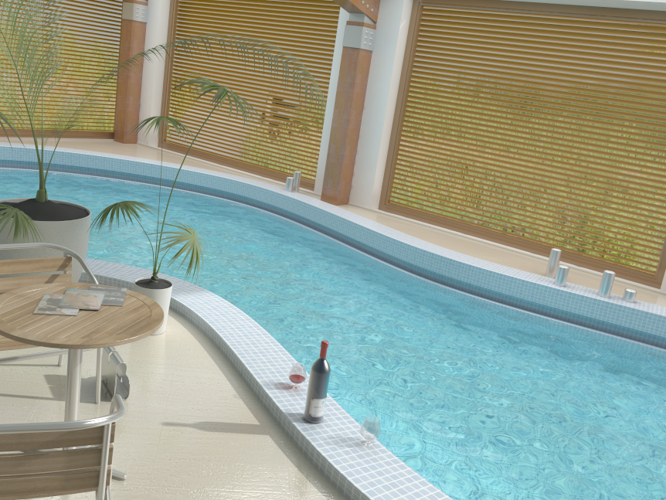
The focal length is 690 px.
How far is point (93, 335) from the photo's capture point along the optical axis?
264cm

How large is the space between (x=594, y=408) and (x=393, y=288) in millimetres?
2627

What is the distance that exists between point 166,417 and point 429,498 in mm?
1392

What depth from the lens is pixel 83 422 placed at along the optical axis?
6.64ft

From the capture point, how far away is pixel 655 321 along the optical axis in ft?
21.5

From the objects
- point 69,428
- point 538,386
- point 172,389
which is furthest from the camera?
point 538,386

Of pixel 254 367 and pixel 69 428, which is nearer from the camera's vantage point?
pixel 69 428

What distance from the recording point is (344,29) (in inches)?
370

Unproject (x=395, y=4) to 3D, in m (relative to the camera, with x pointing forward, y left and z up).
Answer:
(9.23, -0.85, 3.32)

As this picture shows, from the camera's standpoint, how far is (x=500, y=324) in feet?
21.6

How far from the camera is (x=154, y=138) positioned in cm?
1275

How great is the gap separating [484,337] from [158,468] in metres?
3.76

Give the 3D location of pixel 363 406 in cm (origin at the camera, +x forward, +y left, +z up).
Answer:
(452, -20, -103)

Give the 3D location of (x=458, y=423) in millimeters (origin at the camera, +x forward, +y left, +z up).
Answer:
(4493, -822, -1138)

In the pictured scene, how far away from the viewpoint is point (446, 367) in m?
5.37

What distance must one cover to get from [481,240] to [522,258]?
69cm

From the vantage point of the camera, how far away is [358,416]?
4381 mm

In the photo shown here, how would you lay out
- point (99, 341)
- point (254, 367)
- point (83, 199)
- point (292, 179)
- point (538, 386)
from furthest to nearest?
point (292, 179), point (83, 199), point (538, 386), point (254, 367), point (99, 341)

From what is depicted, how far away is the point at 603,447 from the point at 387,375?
1526 mm

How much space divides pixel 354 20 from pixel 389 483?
7.50 m

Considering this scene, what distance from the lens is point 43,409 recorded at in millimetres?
3424

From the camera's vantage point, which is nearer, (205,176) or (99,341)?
(99,341)
